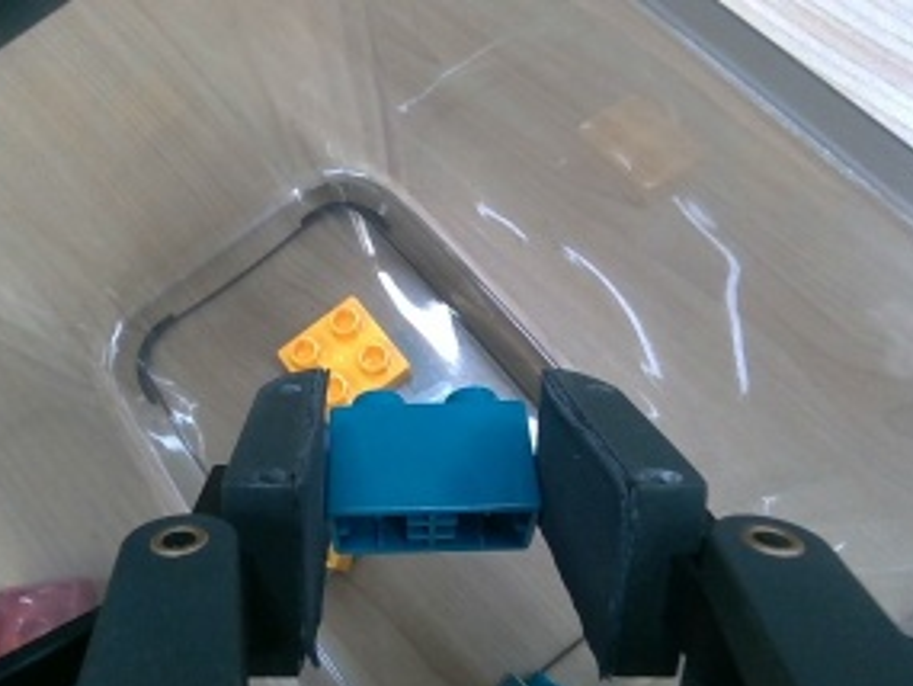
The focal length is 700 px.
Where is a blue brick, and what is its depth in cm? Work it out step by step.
Pixel: (430, 476)
Opposite edges: (430, 406), (433, 550)
Size in the image = sqrt((433 - 430)^2 + (550 - 406)^2) = 144 px
Real size: about 2.2 cm
Depth = focal length * real size / size in the image = 700 * 2.2 / 144 = 10.7 cm
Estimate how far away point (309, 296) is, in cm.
24.7
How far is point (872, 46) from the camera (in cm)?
24.5
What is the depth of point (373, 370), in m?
0.22
